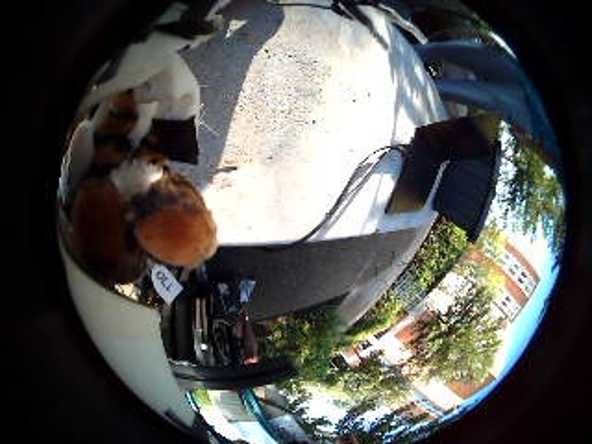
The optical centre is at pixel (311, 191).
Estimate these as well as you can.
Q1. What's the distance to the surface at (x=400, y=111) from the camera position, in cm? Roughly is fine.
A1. 23 cm

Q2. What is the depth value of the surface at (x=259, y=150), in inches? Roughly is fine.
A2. 6 in

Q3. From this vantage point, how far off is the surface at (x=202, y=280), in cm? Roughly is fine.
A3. 38 cm

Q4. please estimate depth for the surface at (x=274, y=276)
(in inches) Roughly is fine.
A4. 40 in

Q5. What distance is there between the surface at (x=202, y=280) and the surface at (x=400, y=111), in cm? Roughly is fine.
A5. 76 cm

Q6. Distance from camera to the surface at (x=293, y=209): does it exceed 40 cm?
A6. no

